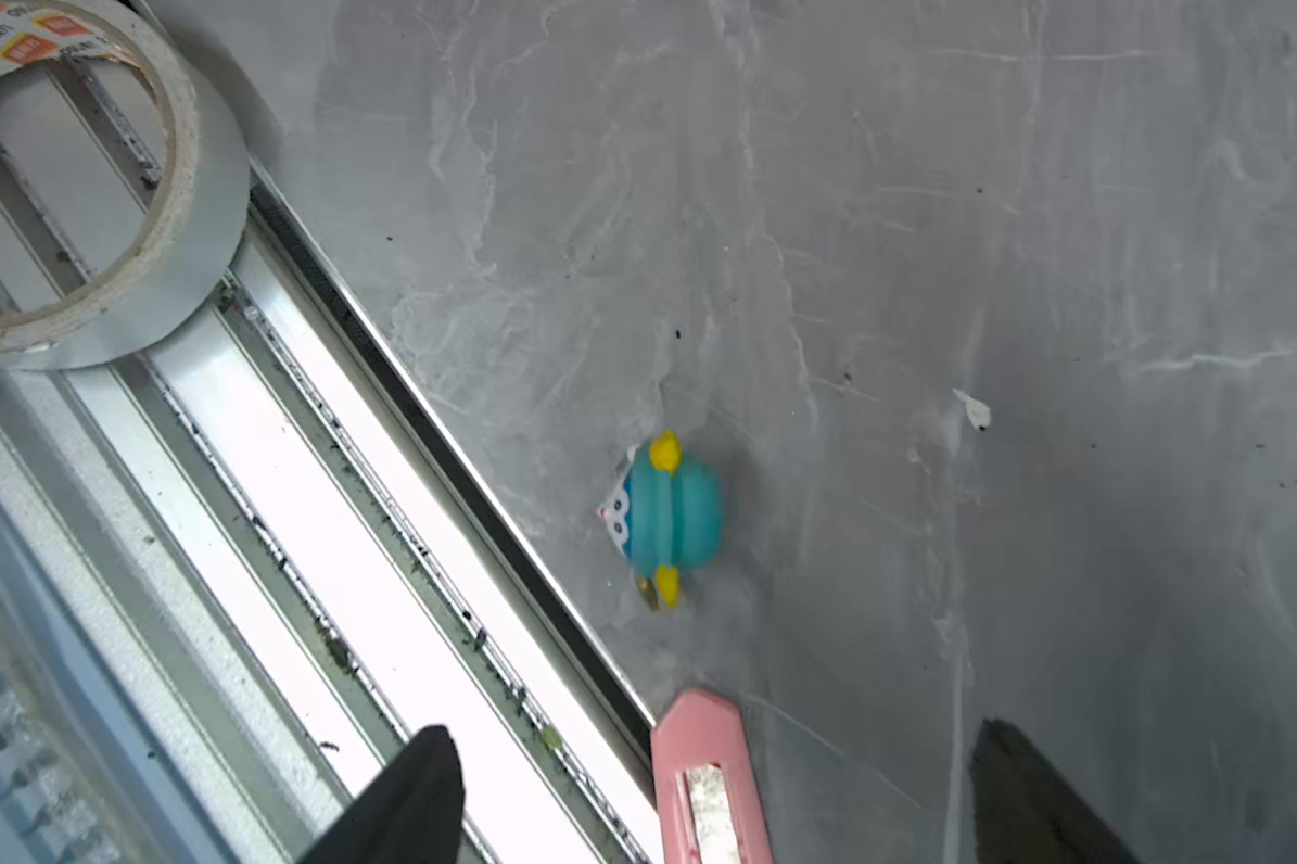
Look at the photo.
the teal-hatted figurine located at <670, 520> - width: 1.1 inches
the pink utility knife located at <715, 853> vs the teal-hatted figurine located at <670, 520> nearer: The teal-hatted figurine
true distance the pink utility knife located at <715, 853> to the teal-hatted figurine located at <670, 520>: 3.6 inches
